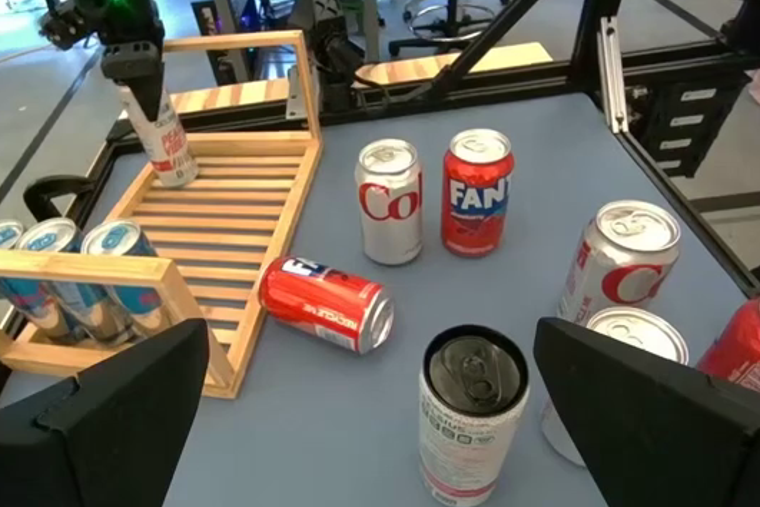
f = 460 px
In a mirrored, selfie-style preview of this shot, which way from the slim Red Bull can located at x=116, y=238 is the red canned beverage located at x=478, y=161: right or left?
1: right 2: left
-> 2: left
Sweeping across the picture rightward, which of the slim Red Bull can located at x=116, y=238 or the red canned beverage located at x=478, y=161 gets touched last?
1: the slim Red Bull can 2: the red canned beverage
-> 2: the red canned beverage
